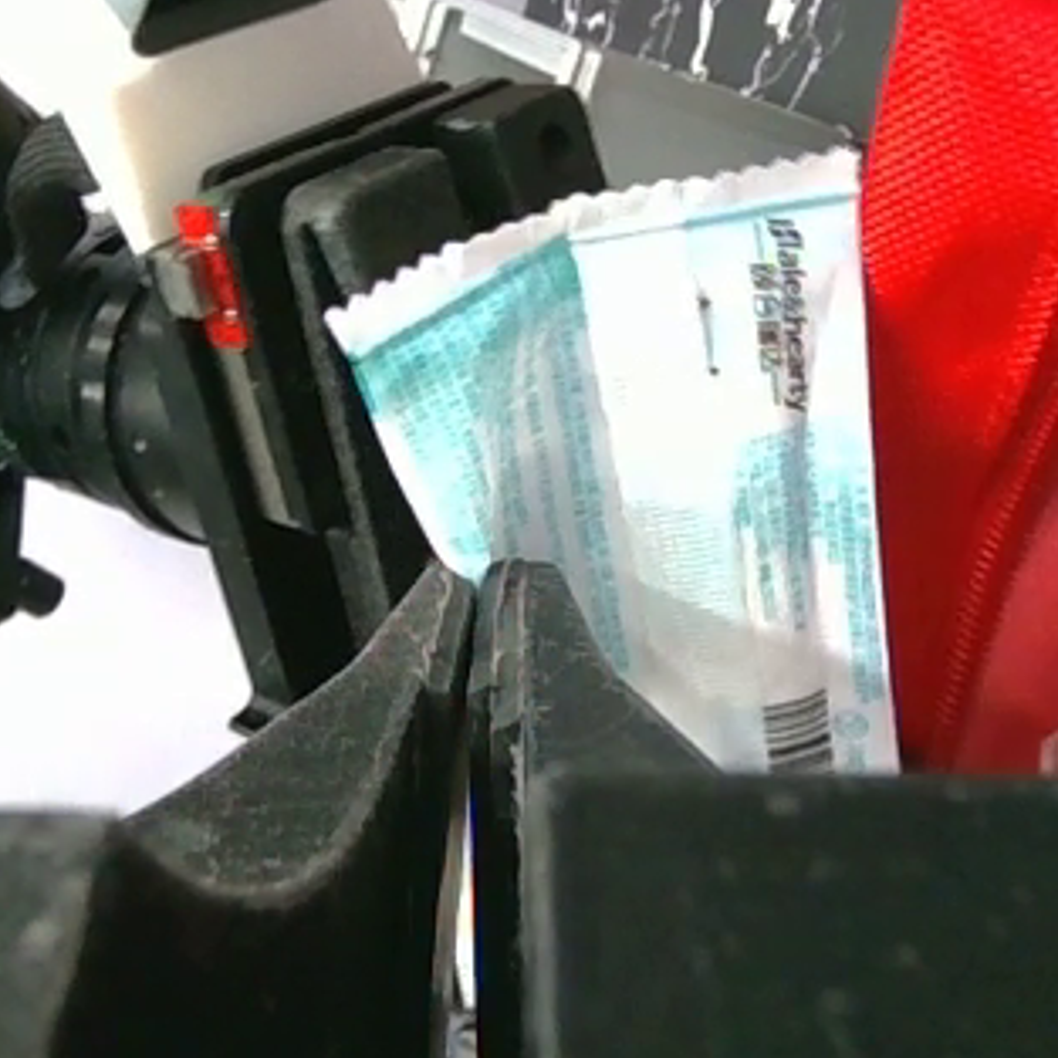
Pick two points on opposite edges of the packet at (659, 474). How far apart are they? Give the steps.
Physical span ≈ 4.7 cm
Endpoints: (404, 491), (870, 460)
Span in pixels = √((870 - 404)² + (491 - 460)²) = 467 px
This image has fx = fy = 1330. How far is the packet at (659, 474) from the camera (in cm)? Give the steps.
Depth = focal length × physical span / span in pixels = 1330 × 4.7 / 467 = 13.4 cm
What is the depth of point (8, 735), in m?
0.764
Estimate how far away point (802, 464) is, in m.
0.134
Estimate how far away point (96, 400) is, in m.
0.227
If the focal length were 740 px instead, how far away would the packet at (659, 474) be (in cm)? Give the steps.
Depth = focal length × physical span / span in pixels = 740 × 4.7 / 467 = 7.4 cm
